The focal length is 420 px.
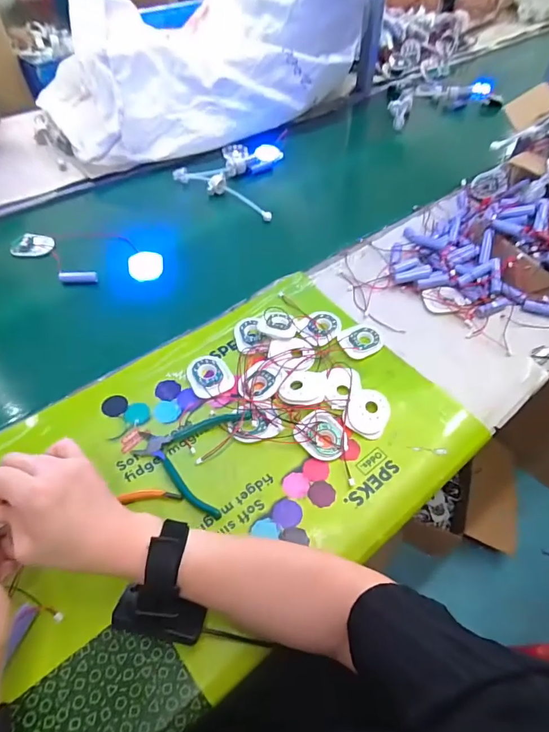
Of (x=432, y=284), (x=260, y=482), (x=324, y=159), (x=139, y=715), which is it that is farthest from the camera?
(x=324, y=159)

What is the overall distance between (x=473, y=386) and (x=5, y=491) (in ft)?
1.594

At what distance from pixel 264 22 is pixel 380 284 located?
0.670 metres

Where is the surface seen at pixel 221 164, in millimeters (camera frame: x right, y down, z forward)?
(-101, -389, 859)

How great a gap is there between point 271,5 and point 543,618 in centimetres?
149.6

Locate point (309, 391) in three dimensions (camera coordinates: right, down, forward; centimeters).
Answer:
(4.2, 3.2, 48.6)

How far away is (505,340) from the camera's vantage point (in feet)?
1.780

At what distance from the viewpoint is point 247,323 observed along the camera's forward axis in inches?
21.68

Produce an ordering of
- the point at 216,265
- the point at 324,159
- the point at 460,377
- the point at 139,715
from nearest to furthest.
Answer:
the point at 139,715 → the point at 460,377 → the point at 216,265 → the point at 324,159

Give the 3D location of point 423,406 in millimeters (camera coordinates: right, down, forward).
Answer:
(174, 49, 477)

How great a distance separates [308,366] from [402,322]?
0.155 metres

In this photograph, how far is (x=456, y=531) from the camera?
39.27 inches

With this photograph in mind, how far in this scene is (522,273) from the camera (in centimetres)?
57.5

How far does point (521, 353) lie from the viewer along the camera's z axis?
530 mm

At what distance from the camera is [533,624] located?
3.075ft

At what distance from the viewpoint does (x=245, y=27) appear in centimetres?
92.0

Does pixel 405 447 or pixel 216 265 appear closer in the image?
pixel 405 447

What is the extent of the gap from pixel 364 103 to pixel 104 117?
0.674 meters

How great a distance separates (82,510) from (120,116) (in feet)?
2.359

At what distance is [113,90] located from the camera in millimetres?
768

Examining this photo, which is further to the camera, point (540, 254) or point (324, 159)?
point (324, 159)

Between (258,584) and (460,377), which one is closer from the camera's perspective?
(258,584)

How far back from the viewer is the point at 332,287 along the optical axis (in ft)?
1.991
